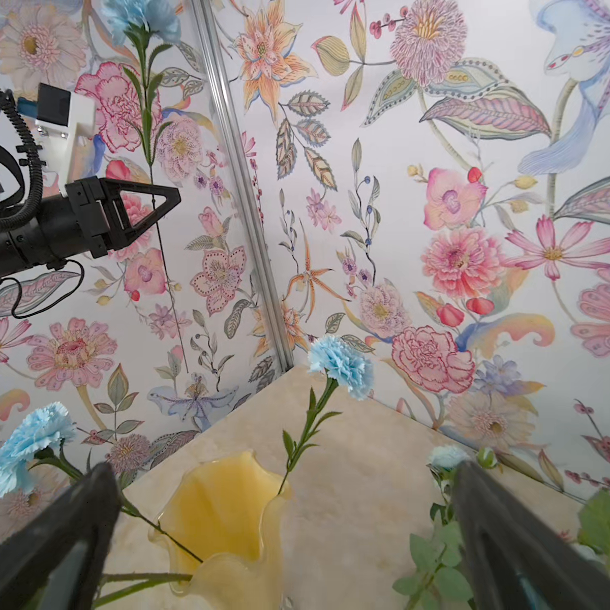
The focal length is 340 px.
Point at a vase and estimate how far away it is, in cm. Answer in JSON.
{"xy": [225, 507], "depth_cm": 42.1}
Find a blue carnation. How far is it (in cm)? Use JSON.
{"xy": [46, 426], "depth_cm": 29.7}
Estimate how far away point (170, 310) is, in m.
0.79
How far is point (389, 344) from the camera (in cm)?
68.0
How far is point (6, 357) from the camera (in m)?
0.62
